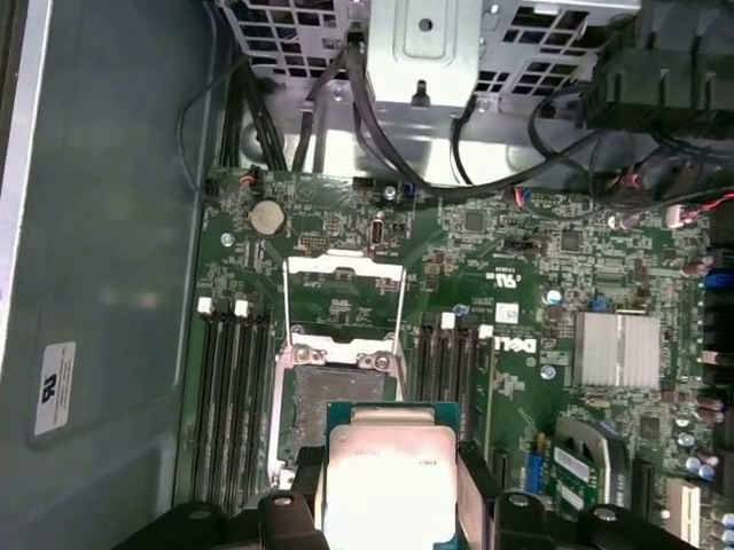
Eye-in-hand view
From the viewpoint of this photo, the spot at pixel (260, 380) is 26 cm away.
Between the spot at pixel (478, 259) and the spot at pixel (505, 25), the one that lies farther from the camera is the spot at pixel (478, 259).
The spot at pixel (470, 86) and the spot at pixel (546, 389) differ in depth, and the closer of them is the spot at pixel (470, 86).
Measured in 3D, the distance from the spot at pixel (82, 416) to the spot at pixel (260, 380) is 10 cm.
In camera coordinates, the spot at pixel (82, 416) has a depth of 17 cm.
